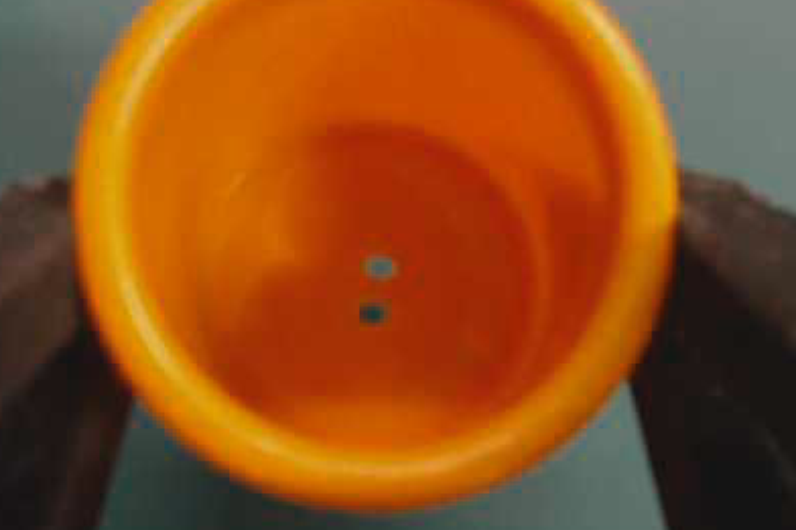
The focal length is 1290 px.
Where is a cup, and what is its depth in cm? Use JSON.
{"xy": [376, 200], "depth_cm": 16.3}
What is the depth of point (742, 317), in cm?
9.8
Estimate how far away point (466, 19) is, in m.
0.139
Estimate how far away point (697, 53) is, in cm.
19.6
